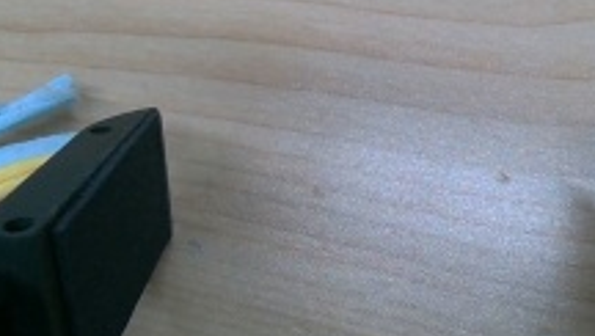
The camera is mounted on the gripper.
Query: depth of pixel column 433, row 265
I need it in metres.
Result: around 0.100 m
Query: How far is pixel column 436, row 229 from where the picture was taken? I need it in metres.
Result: around 0.102 m
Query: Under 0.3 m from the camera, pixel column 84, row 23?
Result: yes
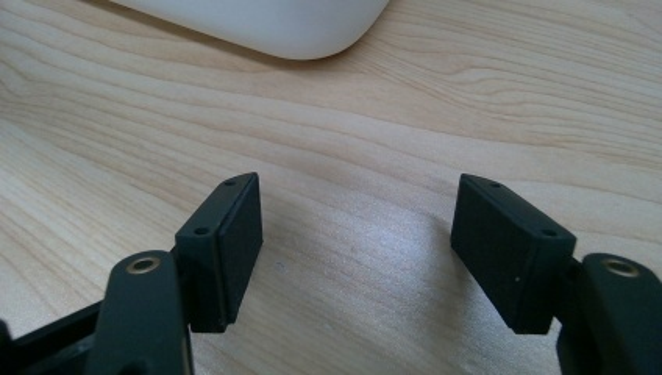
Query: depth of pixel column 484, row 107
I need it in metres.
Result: around 0.134 m
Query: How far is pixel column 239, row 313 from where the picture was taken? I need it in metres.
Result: around 0.096 m
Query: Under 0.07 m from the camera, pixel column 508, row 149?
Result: no
